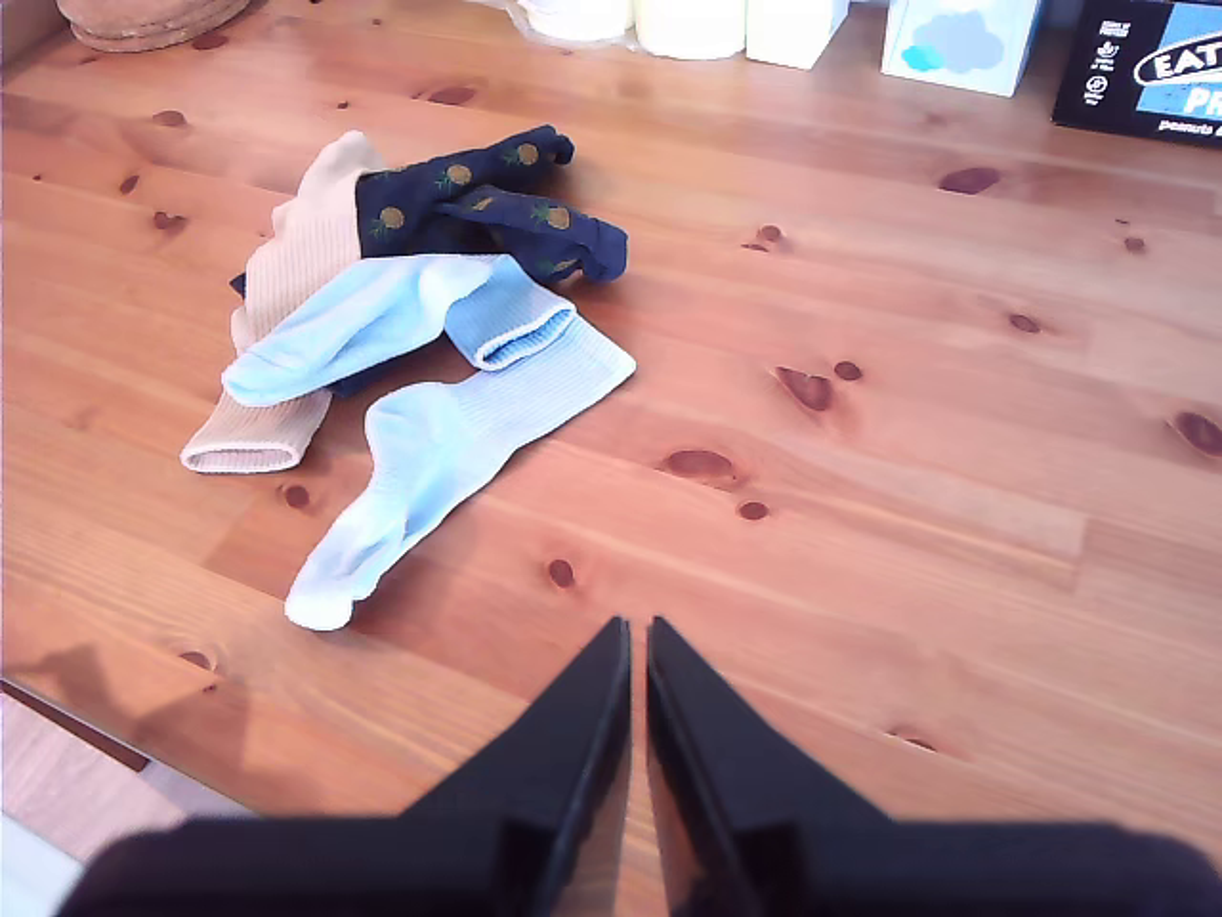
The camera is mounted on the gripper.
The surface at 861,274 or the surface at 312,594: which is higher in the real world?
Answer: The surface at 312,594
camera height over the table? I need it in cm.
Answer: 36.6 centimetres
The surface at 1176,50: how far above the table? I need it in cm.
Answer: 6.3 centimetres
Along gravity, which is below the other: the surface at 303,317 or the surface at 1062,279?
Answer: The surface at 1062,279
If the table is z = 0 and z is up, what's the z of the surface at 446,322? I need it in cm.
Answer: 3.0 centimetres
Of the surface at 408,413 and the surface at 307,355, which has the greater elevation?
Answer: The surface at 307,355
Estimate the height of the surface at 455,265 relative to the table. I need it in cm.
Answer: 4.4 centimetres
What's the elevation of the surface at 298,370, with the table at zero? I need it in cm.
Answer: 4.4 centimetres
